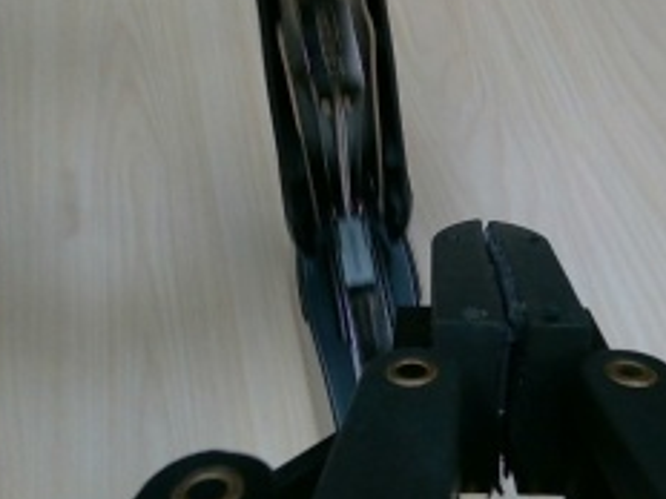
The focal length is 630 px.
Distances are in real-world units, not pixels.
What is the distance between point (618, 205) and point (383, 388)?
10.88 inches

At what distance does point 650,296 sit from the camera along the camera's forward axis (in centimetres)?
28.1

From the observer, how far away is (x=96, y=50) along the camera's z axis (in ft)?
1.214

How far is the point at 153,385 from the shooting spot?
0.286m

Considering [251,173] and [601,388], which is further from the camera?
[251,173]

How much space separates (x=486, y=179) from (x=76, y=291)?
0.668ft

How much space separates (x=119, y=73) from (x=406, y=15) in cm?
16.5

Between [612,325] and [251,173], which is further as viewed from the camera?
[251,173]

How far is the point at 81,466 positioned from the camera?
0.275 metres

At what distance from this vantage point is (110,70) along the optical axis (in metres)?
0.363

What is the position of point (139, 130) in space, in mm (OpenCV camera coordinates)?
(-99, -63, 344)

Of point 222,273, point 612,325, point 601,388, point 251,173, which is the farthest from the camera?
point 251,173

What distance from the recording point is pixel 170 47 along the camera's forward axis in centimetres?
36.7

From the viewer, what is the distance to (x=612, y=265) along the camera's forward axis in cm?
28.9

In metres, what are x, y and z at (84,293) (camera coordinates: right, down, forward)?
(-0.112, 0.020, 0.307)

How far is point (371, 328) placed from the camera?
0.806 feet

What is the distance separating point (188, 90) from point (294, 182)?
0.134m

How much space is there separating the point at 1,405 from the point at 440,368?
270 millimetres

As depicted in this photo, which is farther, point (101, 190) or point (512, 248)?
point (101, 190)

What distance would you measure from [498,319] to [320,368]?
21.0 centimetres

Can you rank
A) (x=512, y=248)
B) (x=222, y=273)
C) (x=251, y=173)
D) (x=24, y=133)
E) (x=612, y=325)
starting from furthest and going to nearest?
(x=24, y=133)
(x=251, y=173)
(x=222, y=273)
(x=612, y=325)
(x=512, y=248)

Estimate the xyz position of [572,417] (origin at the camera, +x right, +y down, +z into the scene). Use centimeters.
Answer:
(2.9, 2.1, 7.3)

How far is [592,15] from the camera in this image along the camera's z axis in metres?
0.357
